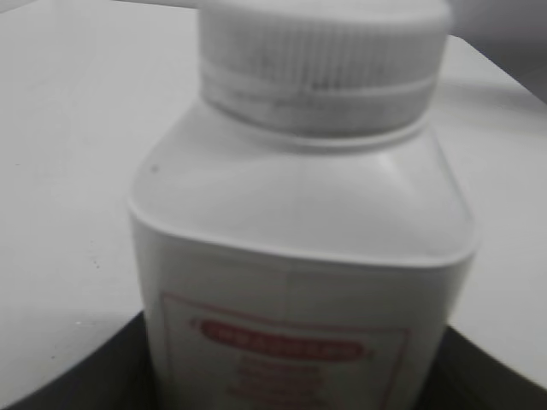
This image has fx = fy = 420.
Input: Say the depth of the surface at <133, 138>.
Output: 266 millimeters
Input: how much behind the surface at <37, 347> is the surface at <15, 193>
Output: 68 millimeters
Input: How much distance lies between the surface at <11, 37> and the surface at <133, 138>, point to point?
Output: 261 millimeters
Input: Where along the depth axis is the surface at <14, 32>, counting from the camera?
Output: 435 millimeters
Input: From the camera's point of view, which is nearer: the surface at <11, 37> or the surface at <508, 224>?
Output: The surface at <508, 224>
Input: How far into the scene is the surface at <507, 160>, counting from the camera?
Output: 285 millimeters
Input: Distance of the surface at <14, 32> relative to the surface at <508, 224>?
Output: 479 millimeters
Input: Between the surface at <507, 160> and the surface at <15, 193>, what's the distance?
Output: 293 millimeters
